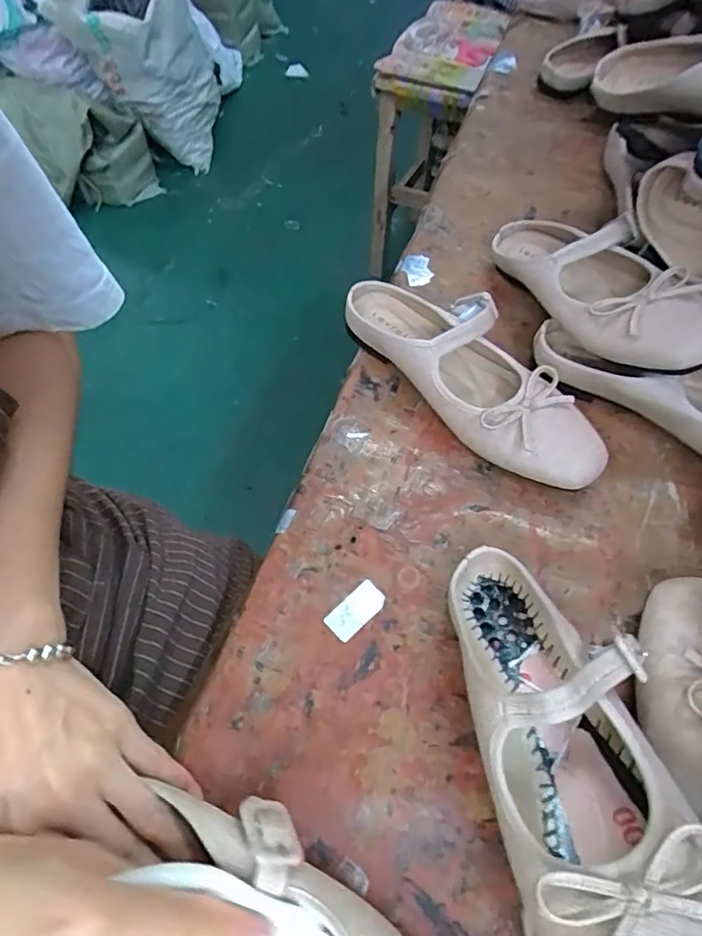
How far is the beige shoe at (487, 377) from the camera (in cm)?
42.8
